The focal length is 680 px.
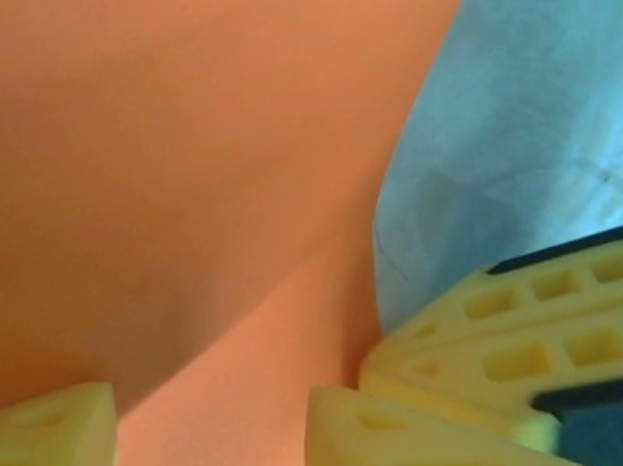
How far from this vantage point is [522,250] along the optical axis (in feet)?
0.637

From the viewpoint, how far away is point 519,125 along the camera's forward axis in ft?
0.555

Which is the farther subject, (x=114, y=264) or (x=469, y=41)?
(x=469, y=41)

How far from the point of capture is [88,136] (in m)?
0.076

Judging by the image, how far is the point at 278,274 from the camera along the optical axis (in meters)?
0.112

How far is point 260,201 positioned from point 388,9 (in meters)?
0.041

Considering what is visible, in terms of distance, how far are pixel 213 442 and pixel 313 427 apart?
2.7 centimetres

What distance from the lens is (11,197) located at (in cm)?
7.1

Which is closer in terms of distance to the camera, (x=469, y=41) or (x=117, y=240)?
(x=117, y=240)

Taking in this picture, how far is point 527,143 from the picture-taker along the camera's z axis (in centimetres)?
17.7

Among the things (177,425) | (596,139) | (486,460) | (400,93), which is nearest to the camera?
(486,460)

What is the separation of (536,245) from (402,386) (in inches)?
4.04

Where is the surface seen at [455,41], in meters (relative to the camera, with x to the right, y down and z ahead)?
(0.028, -0.038, 0.137)

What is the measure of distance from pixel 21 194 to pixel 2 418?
2.7 cm

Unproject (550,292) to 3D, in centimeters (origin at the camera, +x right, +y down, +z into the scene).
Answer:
(4.2, 1.0, 13.0)

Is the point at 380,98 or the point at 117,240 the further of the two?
the point at 380,98

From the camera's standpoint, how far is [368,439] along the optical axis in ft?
0.254

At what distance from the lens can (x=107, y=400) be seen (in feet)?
0.279

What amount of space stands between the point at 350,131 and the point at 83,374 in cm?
6.0

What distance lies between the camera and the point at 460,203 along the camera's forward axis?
0.519ft

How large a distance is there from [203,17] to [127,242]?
0.031 m

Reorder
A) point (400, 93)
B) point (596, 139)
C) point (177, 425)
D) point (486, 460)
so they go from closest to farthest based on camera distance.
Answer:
point (486, 460) → point (177, 425) → point (400, 93) → point (596, 139)

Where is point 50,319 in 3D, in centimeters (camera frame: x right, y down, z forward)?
(-3.2, 1.1, 8.0)
